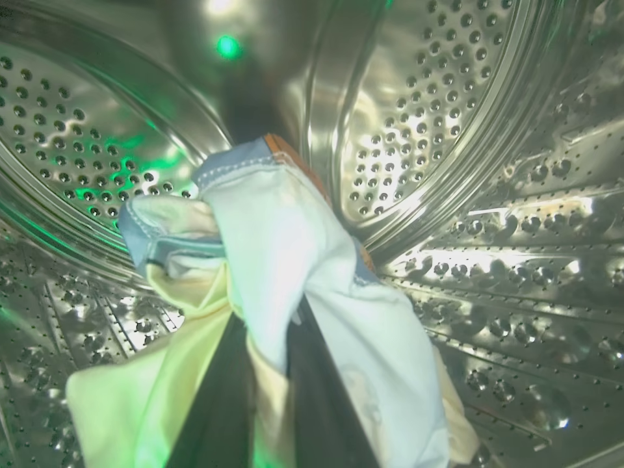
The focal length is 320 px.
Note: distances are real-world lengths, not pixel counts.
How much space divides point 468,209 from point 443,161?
4.6cm

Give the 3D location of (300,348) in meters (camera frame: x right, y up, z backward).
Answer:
(-0.003, -0.026, -0.073)

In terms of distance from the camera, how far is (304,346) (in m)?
0.073

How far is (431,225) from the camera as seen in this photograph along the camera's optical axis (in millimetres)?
304

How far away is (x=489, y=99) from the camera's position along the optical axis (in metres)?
0.261

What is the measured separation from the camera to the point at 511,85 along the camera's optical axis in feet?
0.837

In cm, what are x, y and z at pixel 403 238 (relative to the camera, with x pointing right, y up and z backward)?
(8.5, -0.4, -31.4)

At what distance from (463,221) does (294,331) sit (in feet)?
0.821

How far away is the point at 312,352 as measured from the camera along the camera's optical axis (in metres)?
0.072

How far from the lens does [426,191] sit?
0.980 feet

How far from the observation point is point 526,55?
0.798ft

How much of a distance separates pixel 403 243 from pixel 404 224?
0.060 ft

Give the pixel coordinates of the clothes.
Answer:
[281,247]

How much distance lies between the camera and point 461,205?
29.1 cm
